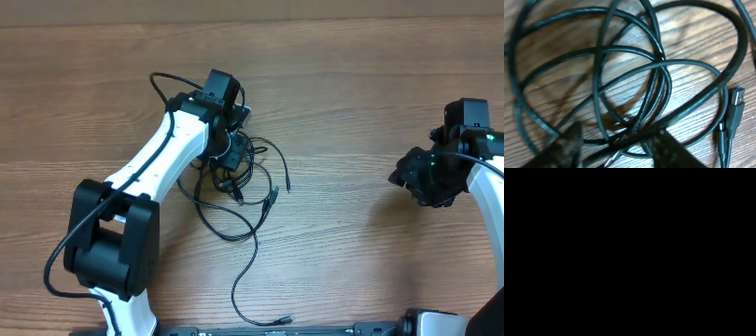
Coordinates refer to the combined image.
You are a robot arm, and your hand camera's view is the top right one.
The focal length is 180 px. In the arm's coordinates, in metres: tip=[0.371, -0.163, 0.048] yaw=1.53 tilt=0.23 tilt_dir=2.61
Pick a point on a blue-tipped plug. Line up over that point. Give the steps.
Blue-tipped plug: at (737, 98)
Where the gripper would land: (611, 91)
Error right in the picture ≈ 0.108 m
Error up in the picture ≈ -0.008 m
Picture right, in the arm's axes = (cos(yaw), sin(yaw)) = (cos(1.53), sin(1.53)) = (0.041, 0.999)
Picture up, in the arm's axes = (-sin(yaw), cos(yaw)) = (-0.999, 0.041)
Move = error right · picture right + error up · picture up = 0.108 · (0.041, 0.999) + (-0.008) · (-0.999, 0.041) = (0.012, 0.108) m
Goal = tip + move = (0.371, -0.163) + (0.012, 0.108) = (0.383, -0.055) m
Distance to move = √(0.012² + 0.108²) = 0.109 m
Already lined up (within 0.02 m)? 0.109 ≥ 0.02, so no
